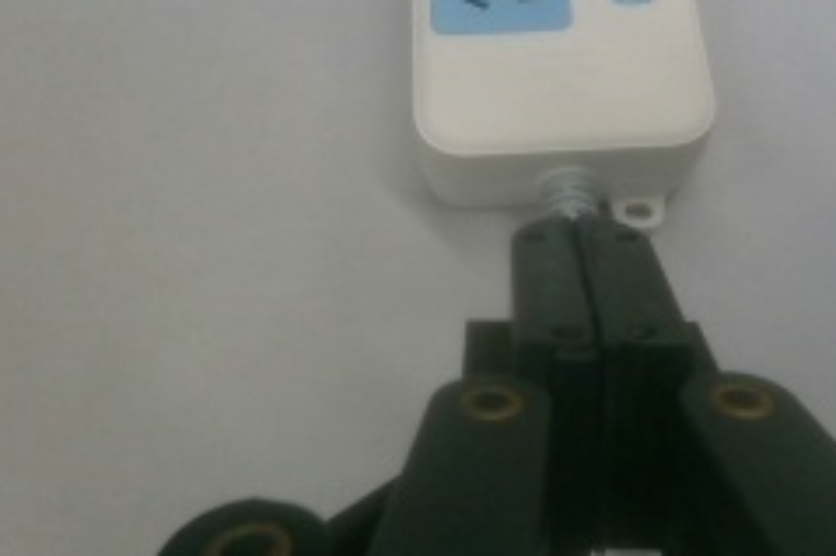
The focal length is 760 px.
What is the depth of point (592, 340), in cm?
8.4
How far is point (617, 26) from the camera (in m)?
0.185
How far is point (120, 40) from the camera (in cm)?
21.6
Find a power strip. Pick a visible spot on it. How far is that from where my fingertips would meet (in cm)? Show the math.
Where the fingertips would meet: at (565, 285), depth: about 11.2 cm
Power strip: at (561, 61), depth: about 18.1 cm
Forward = object depth - fingertip depth = 18.1 - 11.2 = 6.9 cm
Right of the fingertips: about 0.5 cm
Down from the fingertips: about -4.8 cm
Straight-line distance = sqrt(forward^2 + right^2 + down^2) = sqrt(6.9^2 + 0.5^2 + (-4.8)^2) = 8.4 cm
